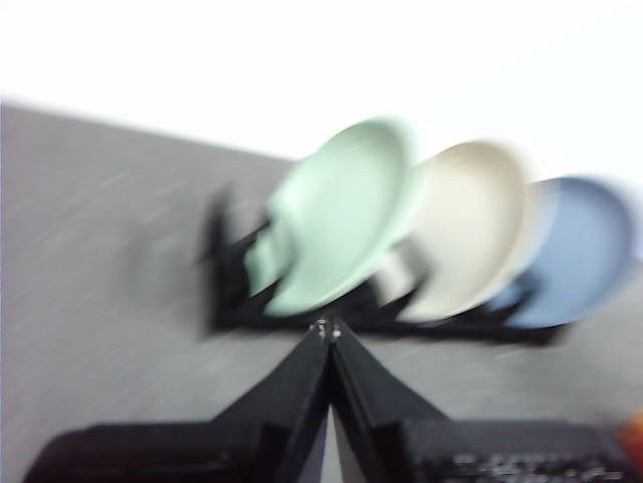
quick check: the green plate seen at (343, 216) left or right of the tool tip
right
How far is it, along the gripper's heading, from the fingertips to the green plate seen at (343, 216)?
around 29.3 cm
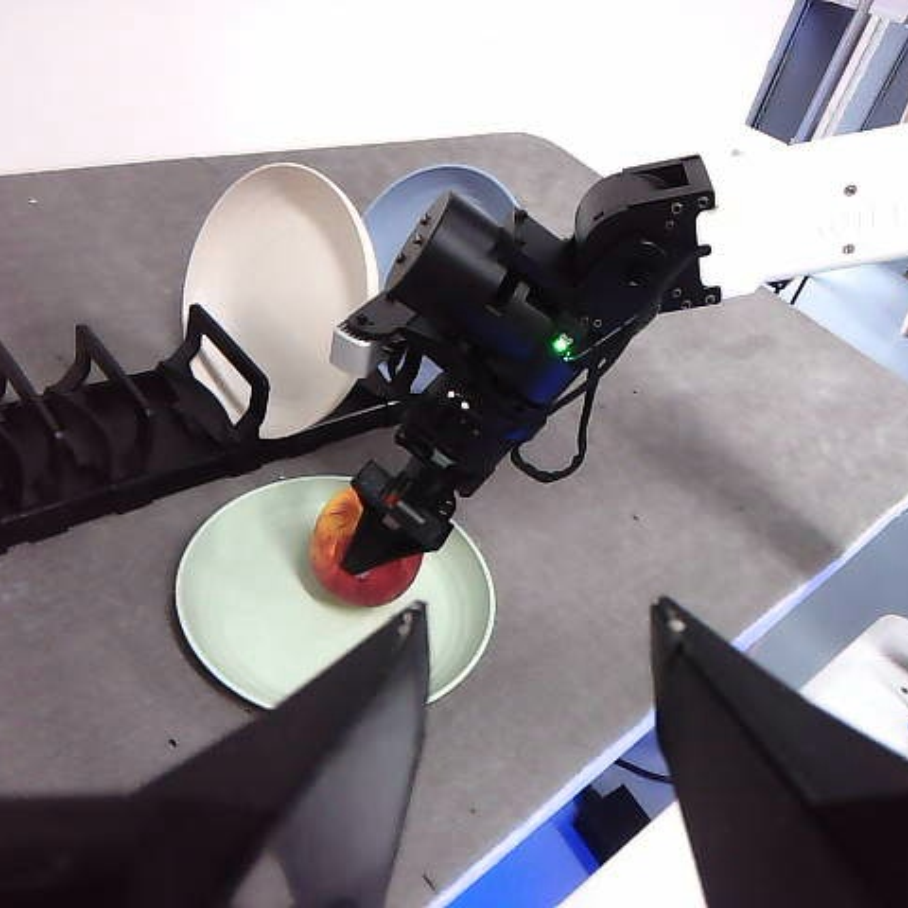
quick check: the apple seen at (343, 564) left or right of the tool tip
left
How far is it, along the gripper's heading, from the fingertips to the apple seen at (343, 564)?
around 34.9 cm
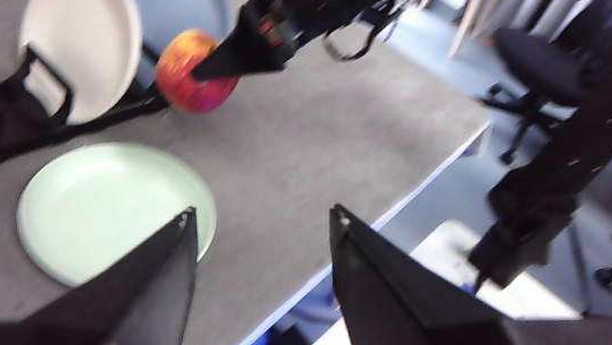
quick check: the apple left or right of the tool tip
left
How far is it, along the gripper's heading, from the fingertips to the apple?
around 39.8 cm
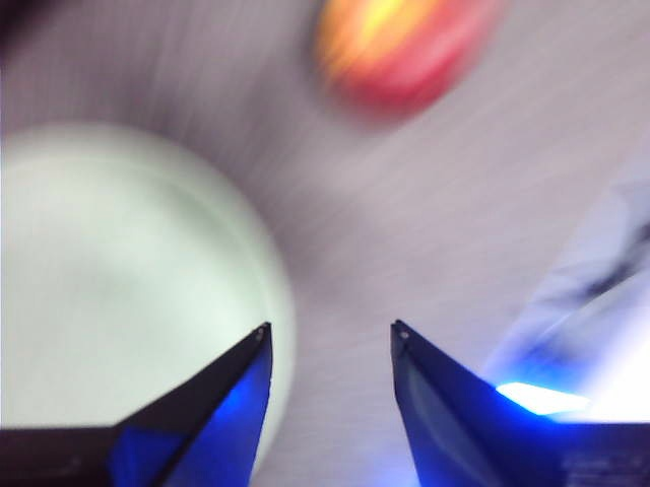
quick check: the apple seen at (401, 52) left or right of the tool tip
right
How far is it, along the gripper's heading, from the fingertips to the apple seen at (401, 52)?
around 11.9 cm
